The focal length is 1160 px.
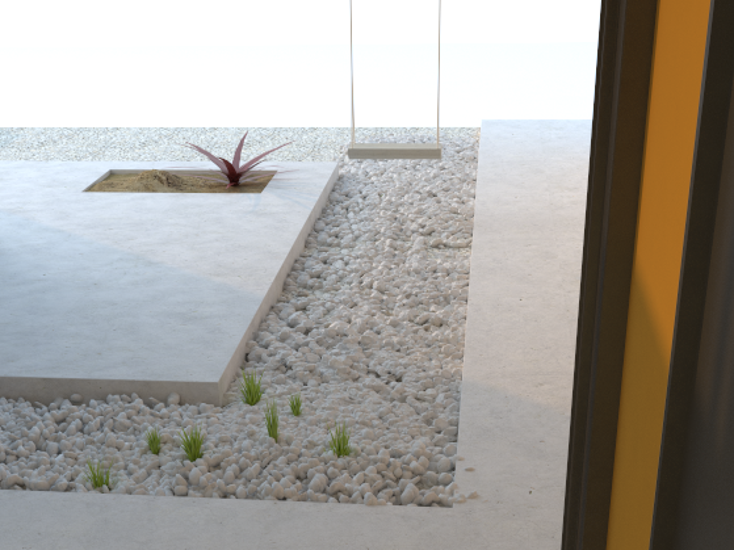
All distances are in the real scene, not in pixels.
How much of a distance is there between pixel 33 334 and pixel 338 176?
3020mm

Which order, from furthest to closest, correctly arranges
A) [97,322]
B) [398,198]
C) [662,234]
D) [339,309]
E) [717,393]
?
[398,198], [339,309], [97,322], [662,234], [717,393]

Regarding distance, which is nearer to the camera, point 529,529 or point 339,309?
point 529,529

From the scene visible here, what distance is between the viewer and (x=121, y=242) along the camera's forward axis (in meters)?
5.60

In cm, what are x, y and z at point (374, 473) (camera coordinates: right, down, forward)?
(2, 59, 343)

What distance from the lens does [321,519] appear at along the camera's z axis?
3.18 m

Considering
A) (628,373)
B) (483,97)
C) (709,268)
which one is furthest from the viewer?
(483,97)

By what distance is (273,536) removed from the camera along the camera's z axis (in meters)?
3.09

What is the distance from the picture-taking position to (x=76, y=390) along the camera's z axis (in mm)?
4030

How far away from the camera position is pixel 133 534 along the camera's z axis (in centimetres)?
311

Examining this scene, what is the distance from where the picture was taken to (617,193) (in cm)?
151

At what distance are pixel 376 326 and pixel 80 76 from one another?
38.9 ft

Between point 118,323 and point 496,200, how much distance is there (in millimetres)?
2617

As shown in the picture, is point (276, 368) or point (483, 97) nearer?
point (276, 368)

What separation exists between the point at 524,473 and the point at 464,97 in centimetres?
1044

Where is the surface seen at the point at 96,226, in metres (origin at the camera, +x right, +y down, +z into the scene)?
(-1.36, -0.24, 5.88)

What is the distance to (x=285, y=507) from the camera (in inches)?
128

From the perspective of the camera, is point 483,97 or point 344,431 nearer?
point 344,431

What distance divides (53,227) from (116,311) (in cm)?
138

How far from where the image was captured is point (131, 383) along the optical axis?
4.00 m

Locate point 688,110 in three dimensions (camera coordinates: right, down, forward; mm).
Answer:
(311, -156, 1167)

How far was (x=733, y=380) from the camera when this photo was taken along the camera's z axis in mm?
985

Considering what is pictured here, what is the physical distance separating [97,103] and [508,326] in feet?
32.9
